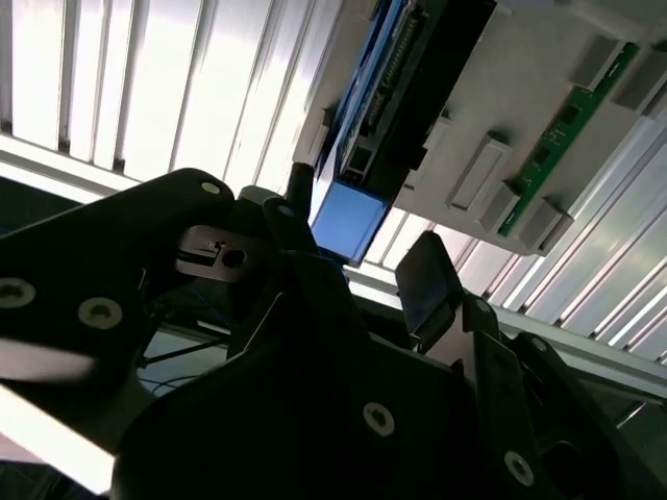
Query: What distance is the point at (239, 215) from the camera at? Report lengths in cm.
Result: 10.9
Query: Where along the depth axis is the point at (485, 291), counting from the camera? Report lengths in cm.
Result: 35.9
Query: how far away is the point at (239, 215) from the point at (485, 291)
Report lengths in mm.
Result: 300
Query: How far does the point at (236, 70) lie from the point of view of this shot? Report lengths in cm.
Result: 27.0
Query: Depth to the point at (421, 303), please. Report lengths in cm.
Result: 13.1
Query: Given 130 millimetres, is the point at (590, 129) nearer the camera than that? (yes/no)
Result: no
